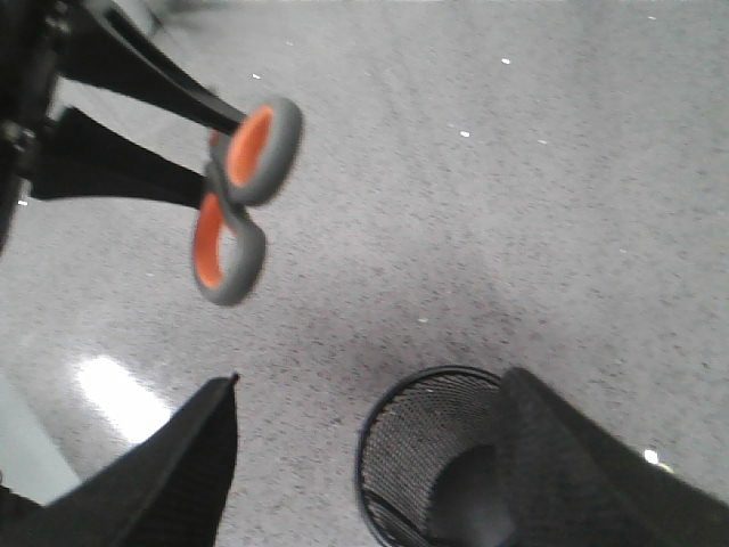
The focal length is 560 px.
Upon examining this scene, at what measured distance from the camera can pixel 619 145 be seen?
440 millimetres

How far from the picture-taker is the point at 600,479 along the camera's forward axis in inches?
2.87

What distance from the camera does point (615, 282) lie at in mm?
369

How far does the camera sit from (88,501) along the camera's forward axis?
0.07 m

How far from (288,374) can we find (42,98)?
26.4 centimetres

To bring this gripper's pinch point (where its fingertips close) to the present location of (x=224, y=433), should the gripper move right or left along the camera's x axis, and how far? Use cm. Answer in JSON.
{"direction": "left", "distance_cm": 2.7}

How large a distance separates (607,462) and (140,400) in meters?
0.46

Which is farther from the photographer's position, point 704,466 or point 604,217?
point 604,217

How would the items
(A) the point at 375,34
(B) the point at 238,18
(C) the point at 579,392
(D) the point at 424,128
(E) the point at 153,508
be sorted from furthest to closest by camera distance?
(B) the point at 238,18 → (A) the point at 375,34 → (D) the point at 424,128 → (C) the point at 579,392 → (E) the point at 153,508

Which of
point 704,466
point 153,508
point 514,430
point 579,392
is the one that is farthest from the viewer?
point 579,392

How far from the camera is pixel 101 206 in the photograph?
69.9 centimetres

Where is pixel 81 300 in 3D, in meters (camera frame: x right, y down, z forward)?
(-0.302, 0.041, 0.591)

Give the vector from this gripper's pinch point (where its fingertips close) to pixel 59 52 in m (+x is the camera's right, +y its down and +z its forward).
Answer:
(-0.112, -0.107, 0.085)

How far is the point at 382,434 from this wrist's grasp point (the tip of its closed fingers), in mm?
167

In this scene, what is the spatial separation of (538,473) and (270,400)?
1.144 ft

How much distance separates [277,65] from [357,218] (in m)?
0.36

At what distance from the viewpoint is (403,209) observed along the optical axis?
19.31 inches

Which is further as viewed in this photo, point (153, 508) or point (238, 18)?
point (238, 18)

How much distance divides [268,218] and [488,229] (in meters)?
0.23

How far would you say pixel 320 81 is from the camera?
27.03 inches

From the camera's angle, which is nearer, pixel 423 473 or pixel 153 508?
pixel 153 508

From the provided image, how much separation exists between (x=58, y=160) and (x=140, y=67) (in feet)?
0.16

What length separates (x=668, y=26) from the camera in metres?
0.50

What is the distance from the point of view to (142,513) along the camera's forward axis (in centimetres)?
6.8

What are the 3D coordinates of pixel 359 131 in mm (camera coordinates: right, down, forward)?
(-10, -137, 590)

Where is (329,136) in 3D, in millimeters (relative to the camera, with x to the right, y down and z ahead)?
(-43, -136, 608)

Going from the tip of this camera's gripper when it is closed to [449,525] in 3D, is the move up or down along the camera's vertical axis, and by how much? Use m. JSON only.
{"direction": "down", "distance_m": 0.116}
